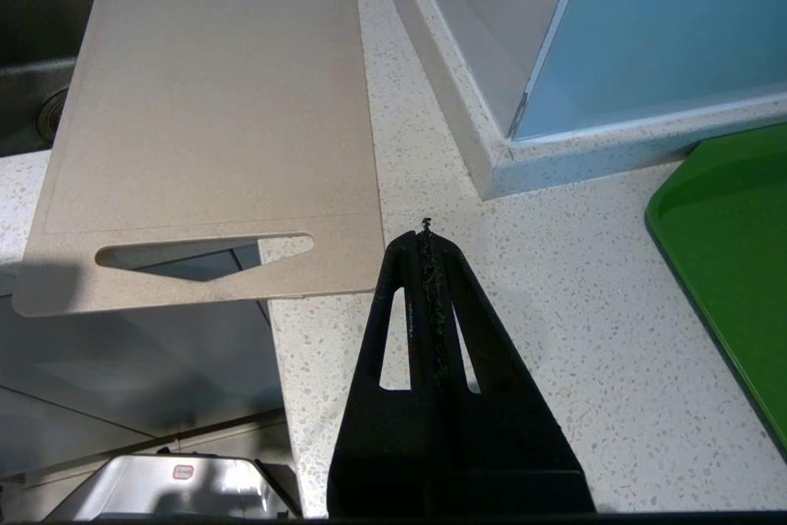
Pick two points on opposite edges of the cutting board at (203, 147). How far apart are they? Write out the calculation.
True size ≈ 25.3 cm
Edges: (50, 159), (372, 135)
Size in the image = √((372 - 50)² + (159 - 135)²) = 323 px
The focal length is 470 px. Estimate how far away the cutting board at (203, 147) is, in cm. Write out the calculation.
Depth = focal length × true size / size in the image = 470 × 25.3 / 323 = 36.8 cm
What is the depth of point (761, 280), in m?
0.354
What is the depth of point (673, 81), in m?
0.325
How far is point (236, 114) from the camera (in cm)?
39.3
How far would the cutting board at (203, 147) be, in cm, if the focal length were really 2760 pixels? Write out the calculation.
Depth = focal length × true size / size in the image = 2760 × 25.3 / 323 = 216.2 cm
